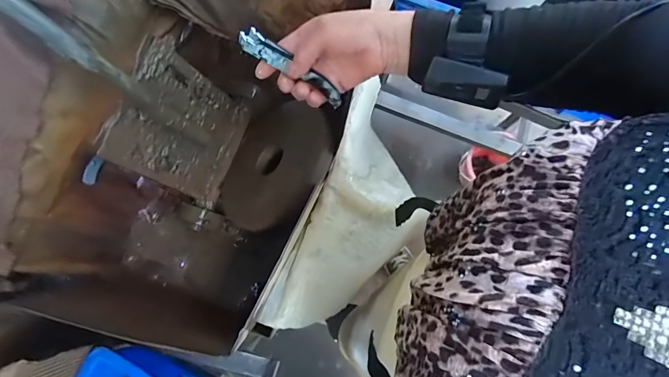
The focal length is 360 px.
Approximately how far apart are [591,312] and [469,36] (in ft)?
0.826

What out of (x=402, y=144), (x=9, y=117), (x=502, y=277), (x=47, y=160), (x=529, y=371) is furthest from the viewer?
(x=402, y=144)

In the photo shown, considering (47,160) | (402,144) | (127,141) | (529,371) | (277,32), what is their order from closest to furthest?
(529,371) < (47,160) < (127,141) < (277,32) < (402,144)

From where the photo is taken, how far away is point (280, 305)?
468 millimetres

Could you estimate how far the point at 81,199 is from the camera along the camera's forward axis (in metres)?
0.440

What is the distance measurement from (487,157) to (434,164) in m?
0.184

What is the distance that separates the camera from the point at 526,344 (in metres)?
0.178

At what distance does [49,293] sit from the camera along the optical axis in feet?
1.264

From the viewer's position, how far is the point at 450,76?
0.321 m

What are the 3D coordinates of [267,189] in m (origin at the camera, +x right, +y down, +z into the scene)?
(-0.090, 0.001, 0.493)

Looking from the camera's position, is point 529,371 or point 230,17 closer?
point 529,371

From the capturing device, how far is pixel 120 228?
0.514 m

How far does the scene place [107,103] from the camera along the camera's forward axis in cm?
37.4

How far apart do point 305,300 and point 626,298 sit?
37.5 centimetres

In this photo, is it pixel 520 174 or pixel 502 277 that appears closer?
pixel 502 277

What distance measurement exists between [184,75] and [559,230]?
0.437 metres

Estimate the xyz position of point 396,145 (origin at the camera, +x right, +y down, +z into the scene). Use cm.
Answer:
(21.6, -14.8, 126.7)

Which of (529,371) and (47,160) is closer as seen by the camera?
(529,371)

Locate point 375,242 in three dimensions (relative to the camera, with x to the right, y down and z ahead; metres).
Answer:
(0.061, 0.081, 0.545)

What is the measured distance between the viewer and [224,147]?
0.532 metres

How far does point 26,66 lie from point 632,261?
42.1cm

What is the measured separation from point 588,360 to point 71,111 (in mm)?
428

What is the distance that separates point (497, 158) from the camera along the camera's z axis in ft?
4.108
